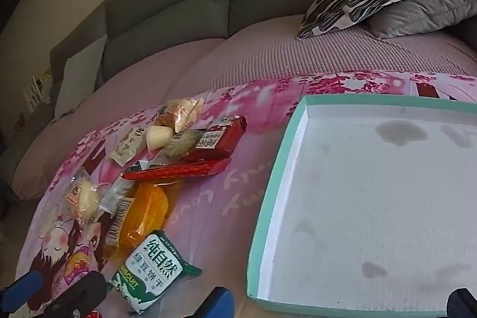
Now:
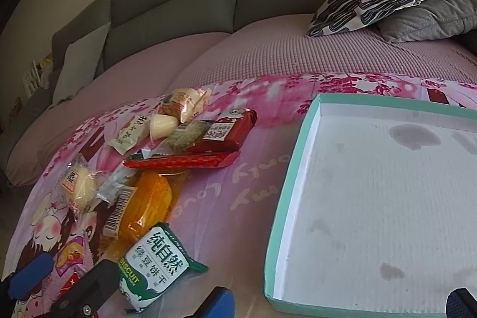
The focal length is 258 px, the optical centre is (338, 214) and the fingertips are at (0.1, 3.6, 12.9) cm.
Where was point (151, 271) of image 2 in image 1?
[149, 275]
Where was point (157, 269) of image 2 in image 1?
[154, 274]
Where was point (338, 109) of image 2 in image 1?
[325, 110]
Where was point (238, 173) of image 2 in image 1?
[229, 179]
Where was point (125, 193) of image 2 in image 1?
[124, 203]
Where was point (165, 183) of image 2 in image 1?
[161, 192]
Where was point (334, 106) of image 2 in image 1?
[320, 107]
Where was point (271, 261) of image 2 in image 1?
[254, 263]
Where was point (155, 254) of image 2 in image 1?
[152, 260]
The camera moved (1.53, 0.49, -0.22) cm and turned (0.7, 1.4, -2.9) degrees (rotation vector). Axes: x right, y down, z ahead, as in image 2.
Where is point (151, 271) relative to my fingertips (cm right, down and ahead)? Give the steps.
Same point in image 1: (149, 275)
Lens distortion: too large to triangulate
Depth by eye ≈ 14.8 cm
Right of the camera ≈ -13.6 cm
Down from the camera ≈ 4.2 cm
Offset = (right, down, depth) - fingertips = (-13.6, 4.2, 14.8) - (0.1, 3.6, 12.9) = (-13.7, 0.6, 1.9) cm
If I closed now, would that point be between the fingertips? no
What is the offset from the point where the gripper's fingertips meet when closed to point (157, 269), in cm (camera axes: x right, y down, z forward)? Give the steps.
Same point in image 1: (154, 274)
Lens distortion: too large to triangulate
Depth by eye ≈ 15.1 cm
Right of the camera ≈ -13.2 cm
Down from the camera ≈ 4.1 cm
Offset = (right, down, depth) - fingertips = (-13.2, 4.1, 15.1) - (0.1, 3.6, 12.9) = (-13.3, 0.5, 2.2) cm
If I closed now, would that point be between the fingertips? no
